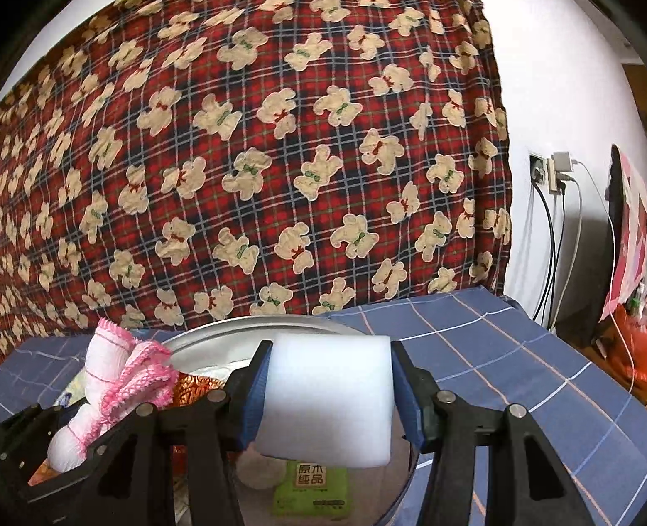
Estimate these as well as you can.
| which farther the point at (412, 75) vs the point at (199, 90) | point at (412, 75) |
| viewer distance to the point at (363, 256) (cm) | 41.1 |
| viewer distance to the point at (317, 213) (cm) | 38.4 |
